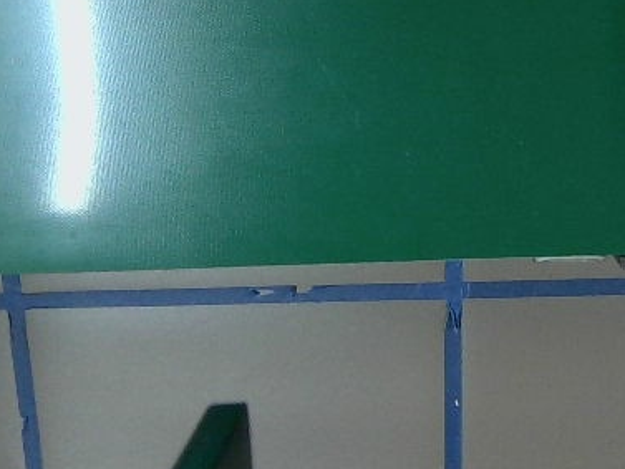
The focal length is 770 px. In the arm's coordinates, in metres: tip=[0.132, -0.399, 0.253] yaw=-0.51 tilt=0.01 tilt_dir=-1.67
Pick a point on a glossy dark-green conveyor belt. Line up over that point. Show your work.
Glossy dark-green conveyor belt: pixel (554, 87)
Spot straight below the gripper: (448, 214)
Offset right in the picture ≈ 0.047 m
Offset up in the picture ≈ 0.057 m
Picture right, in the arm's axes = (cos(yaw), sin(yaw)) = (cos(-0.51), sin(-0.51)) = (0.873, -0.488)
Picture up, in the arm's axes = (-sin(yaw), cos(yaw)) = (0.488, 0.873)
Move = offset right × picture right + offset up × picture up = 0.047 × (0.873, -0.488) + 0.057 × (0.488, 0.873) = (0.069, 0.027) m
New position = tip + move = (0.132, -0.399) + (0.069, 0.027) = (0.201, -0.372) m
Length of the move = √(0.069² + 0.027²) = 0.074 m
Already lined up (within 0.02 m)? 0.074 ≥ 0.02, so no
